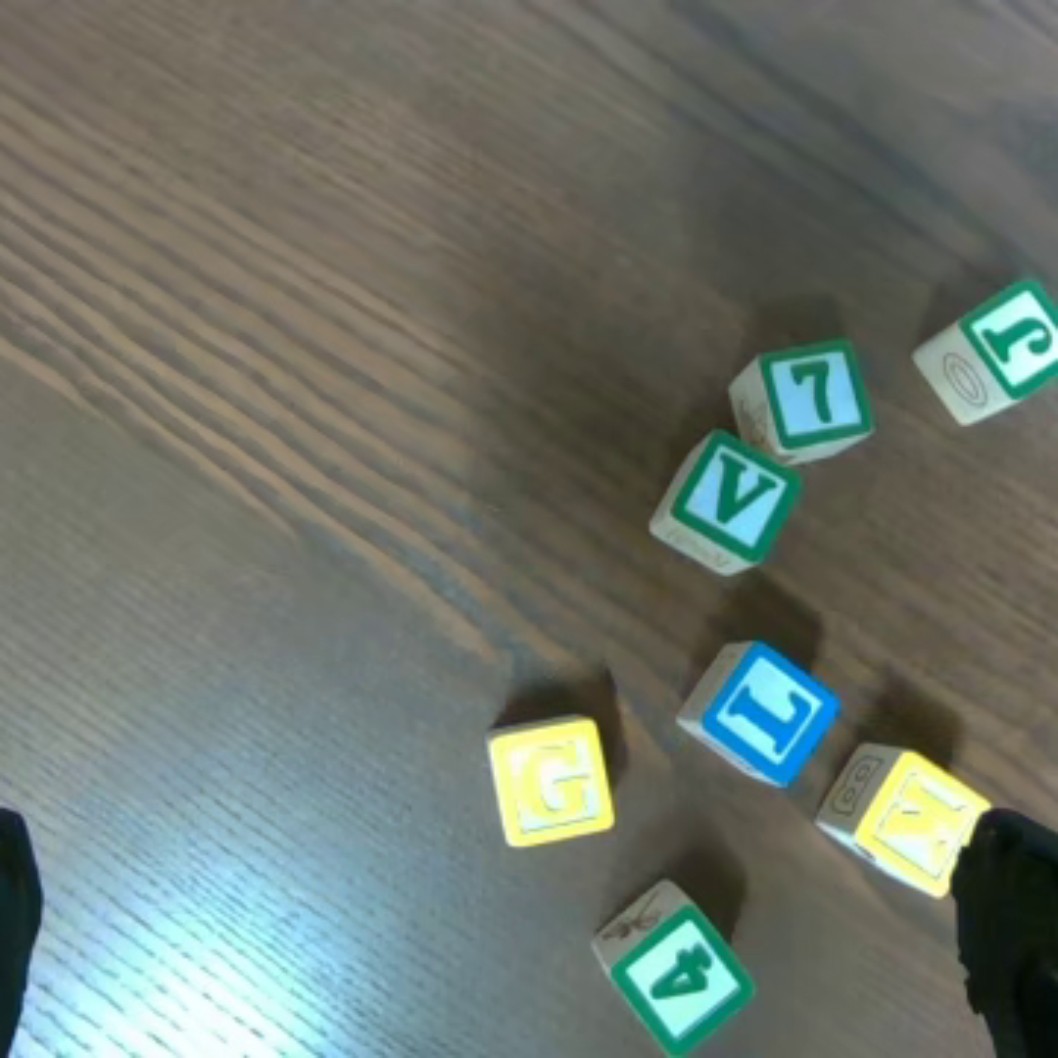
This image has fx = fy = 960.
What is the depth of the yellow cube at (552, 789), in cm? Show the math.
Actual size ≈ 3.2 cm
Opposite edges: (539, 724), (563, 840)
Size in the image = √((563 - 539)² + (840 - 724)²) = 118 px
Distance = focal length × actual size / size in the image = 960 × 3.2 / 118 = 26.0 cm
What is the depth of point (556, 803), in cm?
26.1
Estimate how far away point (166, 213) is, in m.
0.314
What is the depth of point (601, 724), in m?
0.294
